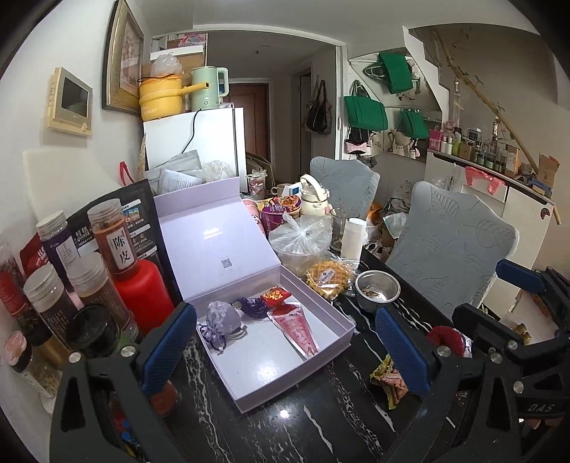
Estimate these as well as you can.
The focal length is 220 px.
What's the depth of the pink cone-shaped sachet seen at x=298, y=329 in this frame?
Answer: 14.6 inches.
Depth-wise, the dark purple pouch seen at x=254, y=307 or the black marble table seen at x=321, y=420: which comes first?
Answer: The black marble table.
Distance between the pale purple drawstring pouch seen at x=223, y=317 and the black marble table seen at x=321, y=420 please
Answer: 9.3 inches.
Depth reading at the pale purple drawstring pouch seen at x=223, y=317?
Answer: 13.9 inches.
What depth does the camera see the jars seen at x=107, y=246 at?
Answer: 9.4 inches.
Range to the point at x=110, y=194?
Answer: 11.9 inches.
